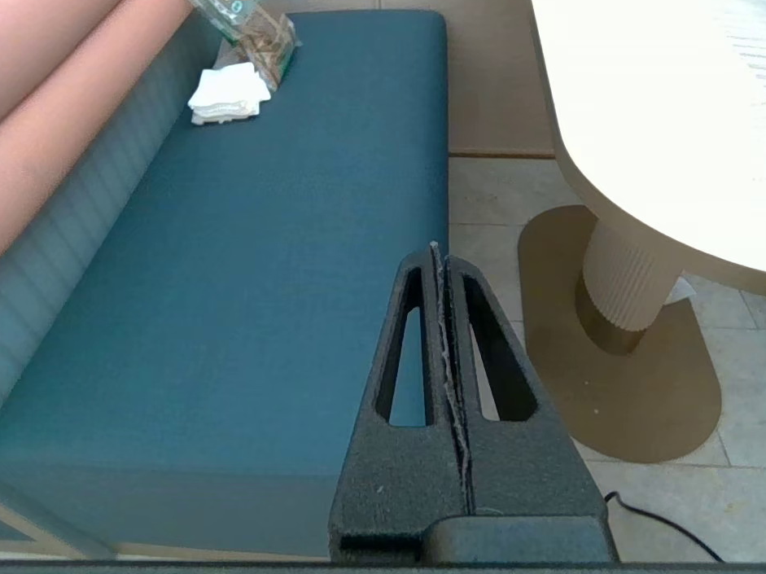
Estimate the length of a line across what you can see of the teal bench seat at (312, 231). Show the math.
True size: about 126.9 cm
Opposite edges: (126, 542), (441, 18)
Size in pixels = sqrt((441 - 126)^2 + (542 - 18)^2) = 611 px
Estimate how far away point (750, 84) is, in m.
0.479
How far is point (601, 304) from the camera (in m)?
1.102
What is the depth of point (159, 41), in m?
0.868
